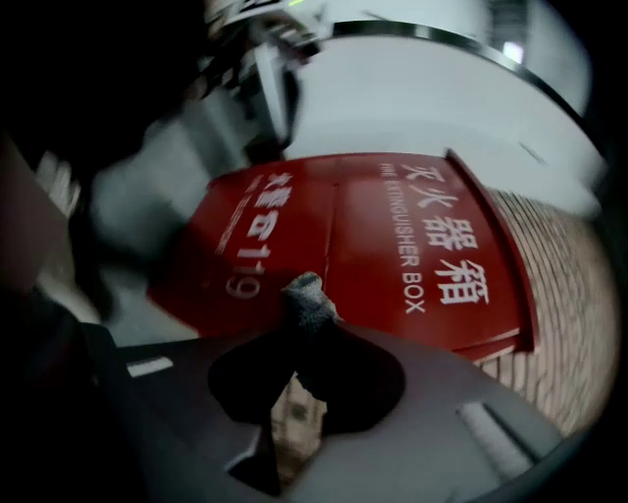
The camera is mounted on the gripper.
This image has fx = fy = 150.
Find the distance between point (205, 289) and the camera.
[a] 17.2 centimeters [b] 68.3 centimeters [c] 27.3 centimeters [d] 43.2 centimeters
a
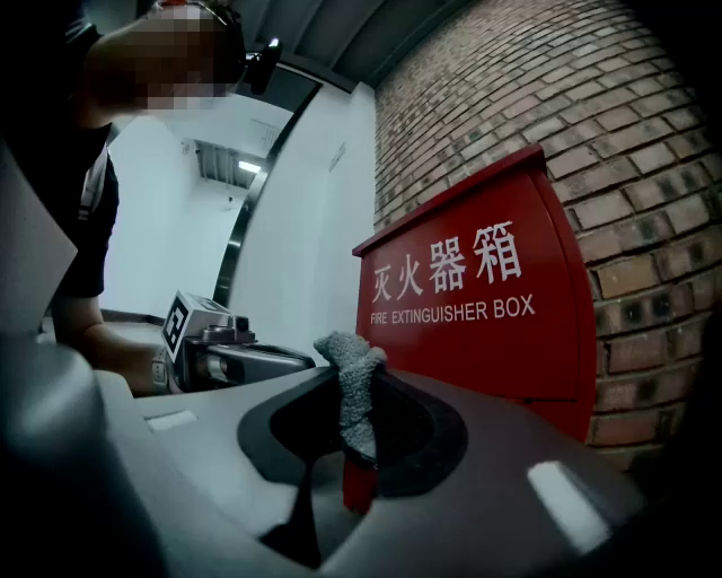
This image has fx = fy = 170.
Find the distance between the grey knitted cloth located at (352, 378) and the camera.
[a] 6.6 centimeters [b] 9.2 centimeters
b
